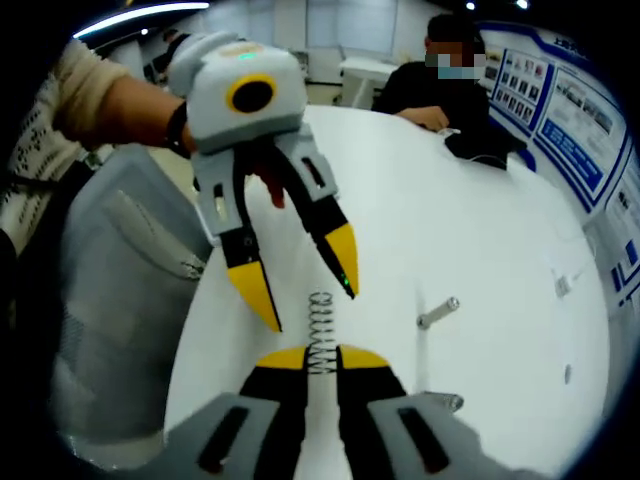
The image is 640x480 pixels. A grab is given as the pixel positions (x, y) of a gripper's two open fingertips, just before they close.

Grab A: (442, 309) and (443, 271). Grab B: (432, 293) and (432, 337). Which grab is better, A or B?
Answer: B

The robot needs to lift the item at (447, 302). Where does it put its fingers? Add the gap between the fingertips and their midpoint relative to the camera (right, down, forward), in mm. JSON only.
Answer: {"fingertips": [[428, 299], [444, 329]], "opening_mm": 33, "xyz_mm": [103, 62, 165]}

